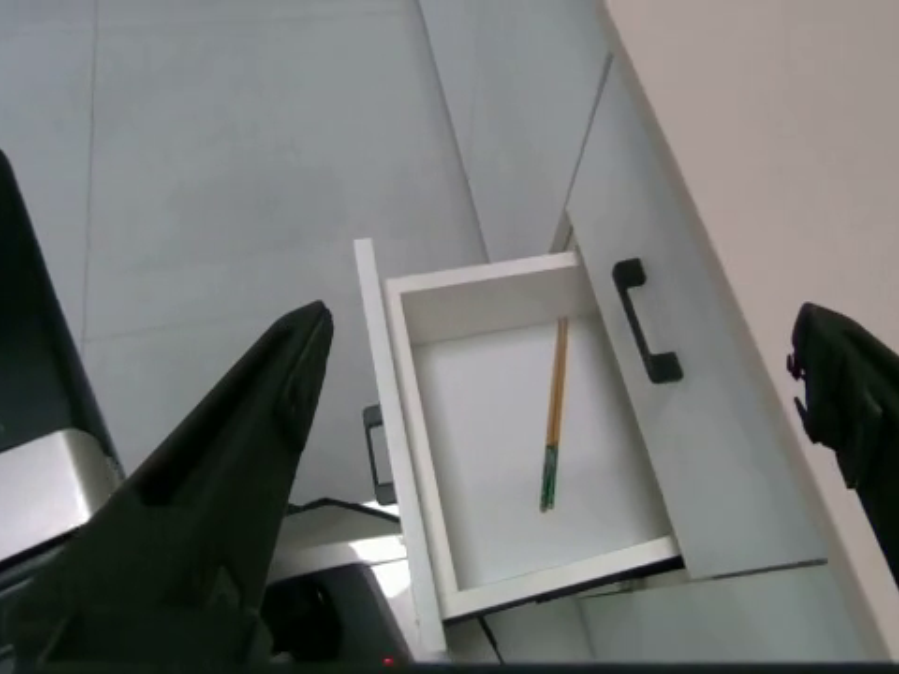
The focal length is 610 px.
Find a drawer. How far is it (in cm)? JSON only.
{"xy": [459, 321], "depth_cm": 71.3}
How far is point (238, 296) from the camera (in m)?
1.144
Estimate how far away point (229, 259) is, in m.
1.174
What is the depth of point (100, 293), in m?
1.143
